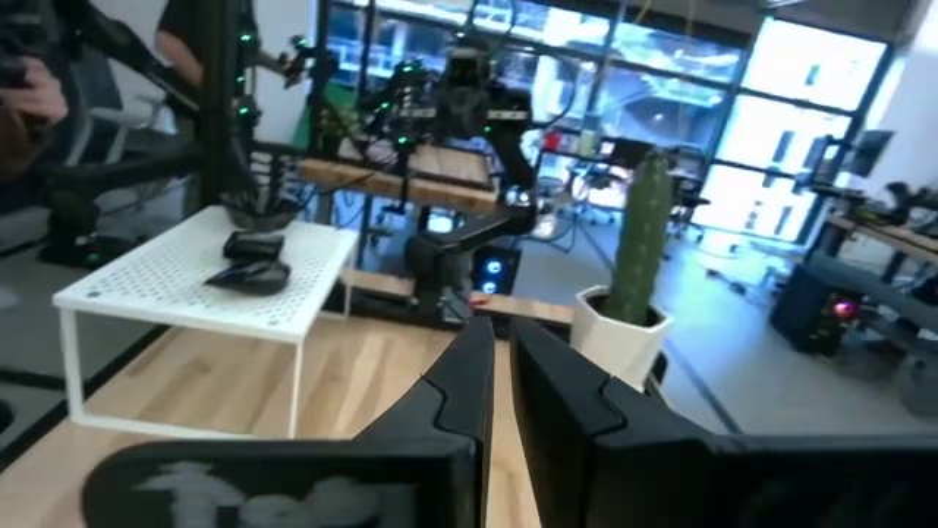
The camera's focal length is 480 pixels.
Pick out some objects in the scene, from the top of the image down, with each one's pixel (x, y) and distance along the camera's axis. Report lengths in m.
1. computer monitor: [628, 154]; 4.377 m
2. computer monitor: [863, 156]; 3.602 m
3. black office chair: [688, 191]; 4.827 m
4. black plastic object: [244, 211]; 0.643 m
5. green cactus: [647, 213]; 0.657 m
6. wooden workbench: [902, 239]; 2.853 m
7. black plastic object: [241, 245]; 0.564 m
8. black plastic object: [264, 277]; 0.507 m
9. white perforated metal stand: [161, 280]; 0.501 m
10. black computer tower: [814, 314]; 3.056 m
11. white plant pot: [628, 352]; 0.678 m
12. wooden workbench: [355, 368]; 0.680 m

